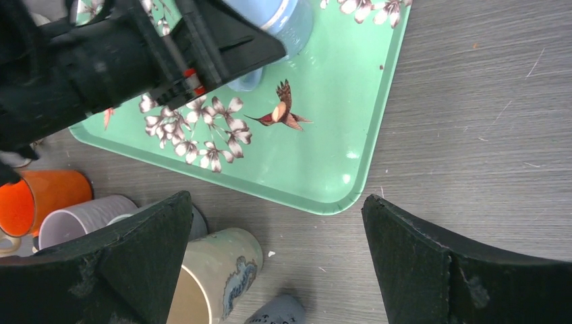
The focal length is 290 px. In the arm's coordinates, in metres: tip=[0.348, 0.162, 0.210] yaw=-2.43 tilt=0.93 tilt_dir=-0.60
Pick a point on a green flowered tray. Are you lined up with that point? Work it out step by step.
Green flowered tray: at (299, 165)
Going straight down, the gripper lands at: (334, 182)
Offset right in the image: about -0.041 m
Offset up in the image: about 0.020 m
Image right, in the arm's axes = (cos(yaw), sin(yaw)) = (cos(-2.43), sin(-2.43)) = (-0.757, -0.653)
Image up, in the arm's axes = (-sin(yaw), cos(yaw)) = (0.653, -0.757)
Move = offset right * image right + offset up * image up = -0.041 * (-0.757, -0.653) + 0.020 * (0.653, -0.757) = (0.044, 0.012) m
Target = tip + move = (0.348, 0.162) + (0.044, 0.012) = (0.392, 0.174) m
Length of the move = sqrt(0.044^2 + 0.012^2) = 0.046 m
Lined up (within 0.02 m)? 0.046 >= 0.02, so no
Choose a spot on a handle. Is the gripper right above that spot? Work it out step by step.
Handle: at (251, 81)
Going straight down, the gripper lands at: (334, 182)
Offset right in the image: about -0.095 m
Offset up in the image: about 0.121 m
Image right, in the arm's axes = (cos(yaw), sin(yaw)) = (cos(-2.43), sin(-2.43)) = (-0.757, -0.653)
Image up, in the arm's axes = (-sin(yaw), cos(yaw)) = (0.653, -0.757)
Move = offset right * image right + offset up * image up = -0.095 * (-0.757, -0.653) + 0.121 * (0.653, -0.757) = (0.151, -0.030) m
Target = tip + move = (0.348, 0.162) + (0.151, -0.030) = (0.499, 0.132) m
Length of the move = sqrt(0.151^2 + (-0.030)^2) = 0.154 m
Lined up (within 0.02 m)? 0.154 >= 0.02, so no
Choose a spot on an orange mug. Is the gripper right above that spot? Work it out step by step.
Orange mug: at (48, 190)
Going straight down, the gripper lands at: (334, 182)
Offset right in the image: about -0.373 m
Offset up in the image: about -0.013 m
Image right, in the arm's axes = (cos(yaw), sin(yaw)) = (cos(-2.43), sin(-2.43)) = (-0.757, -0.653)
Image up, in the arm's axes = (-sin(yaw), cos(yaw)) = (0.653, -0.757)
Move = offset right * image right + offset up * image up = -0.373 * (-0.757, -0.653) + (-0.013) * (0.653, -0.757) = (0.274, 0.253) m
Target = tip + move = (0.348, 0.162) + (0.274, 0.253) = (0.622, 0.415) m
Length of the move = sqrt(0.274^2 + 0.253^2) = 0.373 m
Lined up (within 0.02 m)? 0.373 >= 0.02, so no
